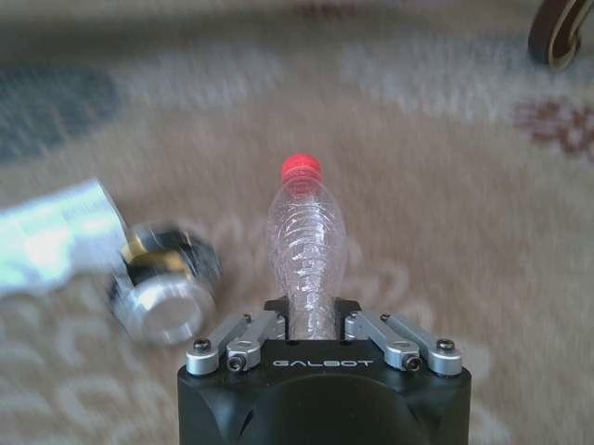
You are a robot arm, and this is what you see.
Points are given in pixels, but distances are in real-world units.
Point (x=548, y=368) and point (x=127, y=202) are 0.45 meters apart.
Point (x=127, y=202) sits 0.43 meters from the camera.
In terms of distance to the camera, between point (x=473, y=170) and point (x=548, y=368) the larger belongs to point (x=473, y=170).
